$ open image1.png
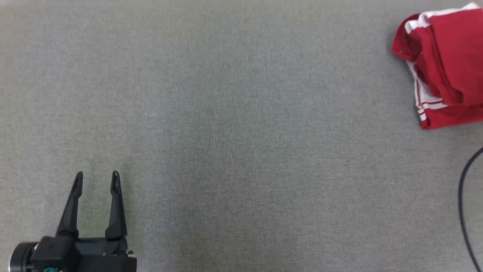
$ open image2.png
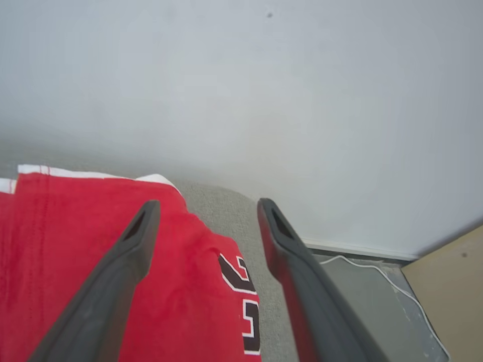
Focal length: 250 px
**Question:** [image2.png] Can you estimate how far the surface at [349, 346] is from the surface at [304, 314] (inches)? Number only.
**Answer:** 0.5

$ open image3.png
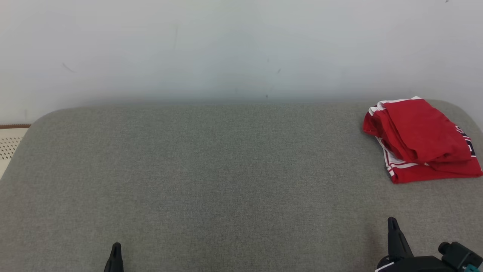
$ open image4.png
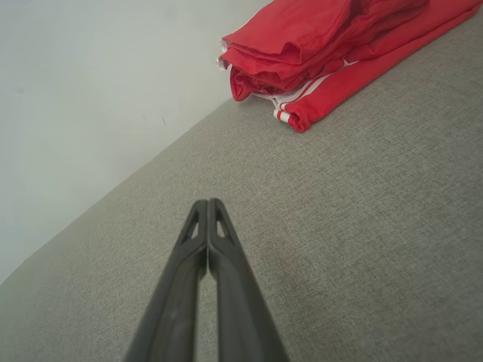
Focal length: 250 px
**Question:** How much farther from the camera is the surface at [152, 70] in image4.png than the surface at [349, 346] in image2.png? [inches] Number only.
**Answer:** 17.8

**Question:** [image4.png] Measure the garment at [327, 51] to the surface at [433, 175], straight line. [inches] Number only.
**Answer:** 5.2

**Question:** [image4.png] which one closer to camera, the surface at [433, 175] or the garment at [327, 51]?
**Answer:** surface at [433, 175]

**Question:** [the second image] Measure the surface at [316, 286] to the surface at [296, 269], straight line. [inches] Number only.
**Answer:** 0.3

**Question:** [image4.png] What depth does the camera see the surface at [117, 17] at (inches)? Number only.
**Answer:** 17.8

